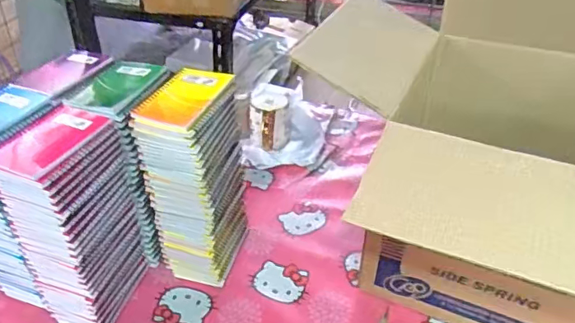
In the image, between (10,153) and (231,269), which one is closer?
(10,153)

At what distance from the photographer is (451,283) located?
677 mm

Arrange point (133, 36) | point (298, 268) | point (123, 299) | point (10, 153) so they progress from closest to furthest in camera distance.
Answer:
point (10, 153) < point (123, 299) < point (298, 268) < point (133, 36)

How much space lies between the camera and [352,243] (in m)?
0.827

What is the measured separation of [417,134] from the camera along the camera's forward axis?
55.5 cm

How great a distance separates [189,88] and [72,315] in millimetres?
353

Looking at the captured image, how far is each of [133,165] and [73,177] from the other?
11.5 cm

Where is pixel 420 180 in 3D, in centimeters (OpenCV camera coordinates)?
(13.8, 2.0, 54.6)

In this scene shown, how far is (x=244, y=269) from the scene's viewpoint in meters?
0.775

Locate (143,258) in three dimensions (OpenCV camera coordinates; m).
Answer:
(-0.218, 0.147, 0.745)

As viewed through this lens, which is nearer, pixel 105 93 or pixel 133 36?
pixel 105 93

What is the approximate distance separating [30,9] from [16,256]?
0.841m

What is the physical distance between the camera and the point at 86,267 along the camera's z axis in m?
0.610

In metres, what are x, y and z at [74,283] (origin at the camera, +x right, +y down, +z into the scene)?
(-0.279, 0.160, 0.634)

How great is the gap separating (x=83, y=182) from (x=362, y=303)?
0.421 m

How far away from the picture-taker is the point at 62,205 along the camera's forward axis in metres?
0.544

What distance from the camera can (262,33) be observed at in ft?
5.472

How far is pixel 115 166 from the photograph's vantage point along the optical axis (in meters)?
0.629

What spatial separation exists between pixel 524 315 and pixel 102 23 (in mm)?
1430

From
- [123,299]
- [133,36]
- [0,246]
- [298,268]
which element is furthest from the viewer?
[133,36]

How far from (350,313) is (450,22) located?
44.1 cm

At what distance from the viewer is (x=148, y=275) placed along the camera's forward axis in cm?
75.8
